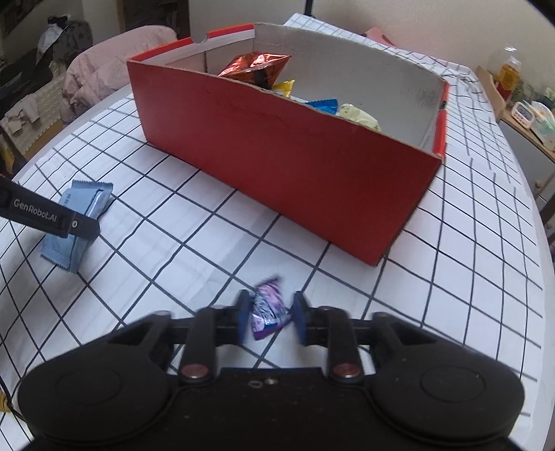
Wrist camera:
How far back from the lens is the point at <148, 60>?
19.8 cm.
From this vantage point, how far off is the point at <117, 220>?
20.2 cm.
Distance from camera to the point at <275, 123> minus distance to the point at <394, 416>: what is it?
10.2 cm.
Check whether the distance from the camera to the point at <388, 98> exceeds 20 cm. Yes or no?
Yes.
Which is closer to where the photo was taken from, the point at <252, 129> or the point at <328, 84>?
The point at <252, 129>.
Let me check the distance from the point at <148, 60> to the point at <252, 129>.
16.5 cm.
how far the point at <275, 123> from the point at <117, 220>
16.2 cm.
